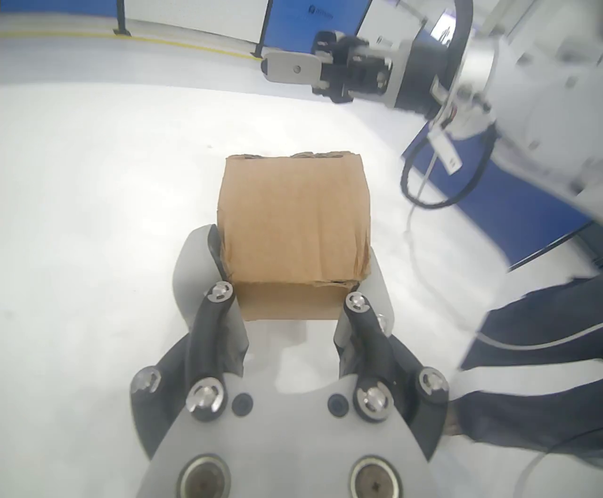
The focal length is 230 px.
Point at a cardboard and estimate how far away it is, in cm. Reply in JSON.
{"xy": [294, 220], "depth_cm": 11.1}
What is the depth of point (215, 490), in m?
0.044
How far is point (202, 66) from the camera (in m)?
1.987
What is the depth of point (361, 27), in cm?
293.5
